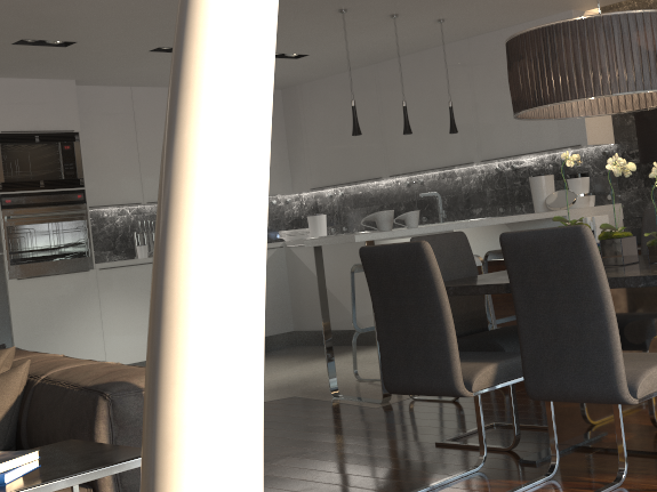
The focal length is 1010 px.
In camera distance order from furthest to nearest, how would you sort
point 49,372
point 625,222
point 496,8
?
1. point 625,222
2. point 496,8
3. point 49,372

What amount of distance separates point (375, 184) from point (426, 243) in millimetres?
6272

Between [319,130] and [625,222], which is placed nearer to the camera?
[625,222]

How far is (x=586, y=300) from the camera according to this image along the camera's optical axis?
9.85 feet

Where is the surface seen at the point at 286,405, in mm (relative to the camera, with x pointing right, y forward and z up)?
(-247, 6433, -984)

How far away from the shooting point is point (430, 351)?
358 cm

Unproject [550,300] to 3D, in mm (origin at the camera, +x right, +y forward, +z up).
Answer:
(690, 3111, -176)

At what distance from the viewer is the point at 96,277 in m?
8.65

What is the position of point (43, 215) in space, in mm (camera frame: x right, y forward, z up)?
(-2152, 8357, 251)

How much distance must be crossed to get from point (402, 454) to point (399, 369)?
99cm

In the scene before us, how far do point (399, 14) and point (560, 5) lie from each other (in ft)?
3.92

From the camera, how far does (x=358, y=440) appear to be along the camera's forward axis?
5.06 metres

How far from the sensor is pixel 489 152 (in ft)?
26.6

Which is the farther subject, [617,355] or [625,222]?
[625,222]

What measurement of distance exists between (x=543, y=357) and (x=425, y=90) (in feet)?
18.7

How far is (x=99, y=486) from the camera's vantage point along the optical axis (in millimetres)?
3042

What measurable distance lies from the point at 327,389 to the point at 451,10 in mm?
2761

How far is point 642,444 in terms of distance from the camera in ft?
12.8

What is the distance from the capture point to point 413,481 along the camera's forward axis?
161 inches

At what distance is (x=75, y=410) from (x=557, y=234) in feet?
4.96

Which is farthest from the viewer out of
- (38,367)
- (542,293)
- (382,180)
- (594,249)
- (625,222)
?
(382,180)

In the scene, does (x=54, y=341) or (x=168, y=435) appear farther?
(x=54, y=341)

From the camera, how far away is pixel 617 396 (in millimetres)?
2977
